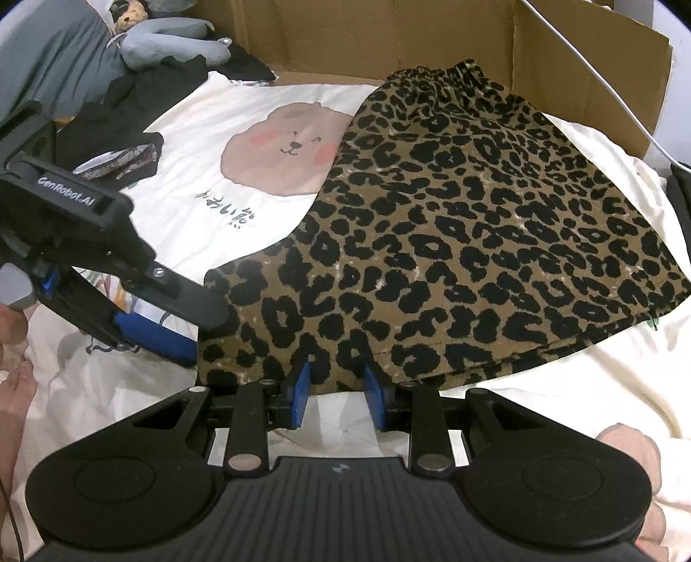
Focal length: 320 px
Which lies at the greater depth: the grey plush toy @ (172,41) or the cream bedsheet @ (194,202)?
The grey plush toy

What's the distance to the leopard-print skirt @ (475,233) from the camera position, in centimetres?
Approx. 23.1 centimetres

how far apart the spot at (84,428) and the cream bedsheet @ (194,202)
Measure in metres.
Approx. 0.255 metres

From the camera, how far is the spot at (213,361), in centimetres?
Approx. 18.7 centimetres

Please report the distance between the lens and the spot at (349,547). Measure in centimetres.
Approx. 3.7 centimetres

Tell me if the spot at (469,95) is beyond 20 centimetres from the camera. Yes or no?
Yes

